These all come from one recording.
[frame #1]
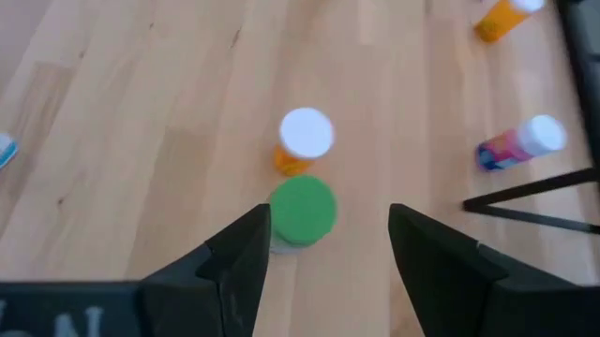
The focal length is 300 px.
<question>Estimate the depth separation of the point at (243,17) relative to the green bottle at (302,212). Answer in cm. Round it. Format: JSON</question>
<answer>{"value_cm": 16}</answer>
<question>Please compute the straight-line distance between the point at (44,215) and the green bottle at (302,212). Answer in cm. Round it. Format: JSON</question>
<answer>{"value_cm": 22}</answer>
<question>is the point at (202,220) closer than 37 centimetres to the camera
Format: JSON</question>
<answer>{"value": true}</answer>
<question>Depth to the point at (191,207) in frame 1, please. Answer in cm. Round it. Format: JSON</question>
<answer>{"value_cm": 27}</answer>
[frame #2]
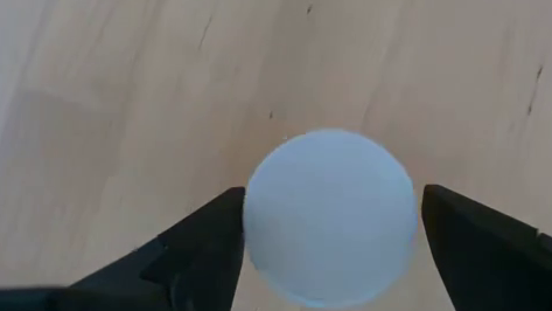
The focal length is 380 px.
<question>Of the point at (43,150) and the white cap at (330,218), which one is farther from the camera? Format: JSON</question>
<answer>{"value": "point at (43,150)"}</answer>
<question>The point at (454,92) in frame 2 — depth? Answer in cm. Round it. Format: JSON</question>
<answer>{"value_cm": 15}</answer>
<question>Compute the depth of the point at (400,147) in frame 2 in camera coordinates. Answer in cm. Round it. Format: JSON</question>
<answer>{"value_cm": 14}</answer>
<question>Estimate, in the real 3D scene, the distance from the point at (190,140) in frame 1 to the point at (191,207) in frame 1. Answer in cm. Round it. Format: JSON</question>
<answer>{"value_cm": 7}</answer>
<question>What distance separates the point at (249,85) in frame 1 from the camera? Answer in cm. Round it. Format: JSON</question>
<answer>{"value_cm": 32}</answer>
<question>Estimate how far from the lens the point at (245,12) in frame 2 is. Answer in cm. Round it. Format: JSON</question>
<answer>{"value_cm": 14}</answer>
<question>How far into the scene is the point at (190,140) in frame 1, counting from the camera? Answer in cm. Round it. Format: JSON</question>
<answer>{"value_cm": 29}</answer>
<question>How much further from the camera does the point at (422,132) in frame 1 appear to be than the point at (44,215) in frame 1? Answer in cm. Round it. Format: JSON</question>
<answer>{"value_cm": 11}</answer>
